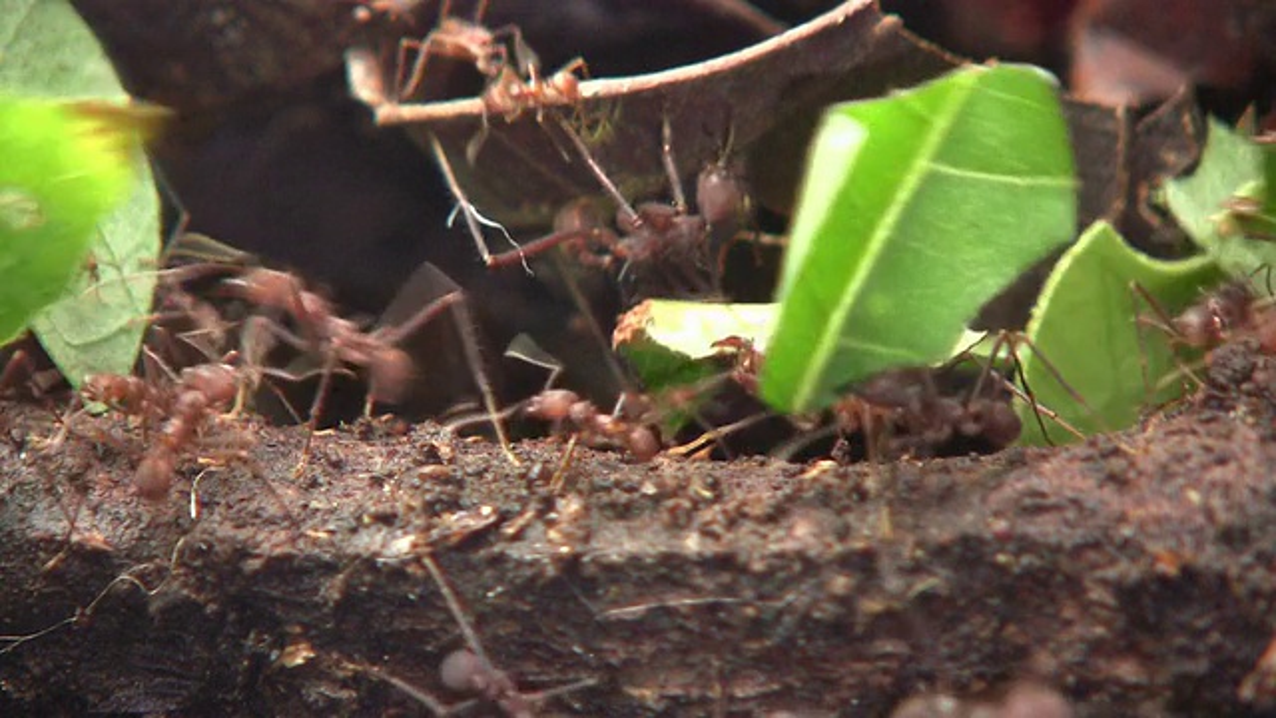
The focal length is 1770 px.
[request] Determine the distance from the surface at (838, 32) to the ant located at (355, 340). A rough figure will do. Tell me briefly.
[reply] 23 millimetres or so.
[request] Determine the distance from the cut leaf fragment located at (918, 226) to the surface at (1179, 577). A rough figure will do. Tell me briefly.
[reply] 14 millimetres or so.
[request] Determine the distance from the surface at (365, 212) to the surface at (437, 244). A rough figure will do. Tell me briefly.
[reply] 4 millimetres or so.
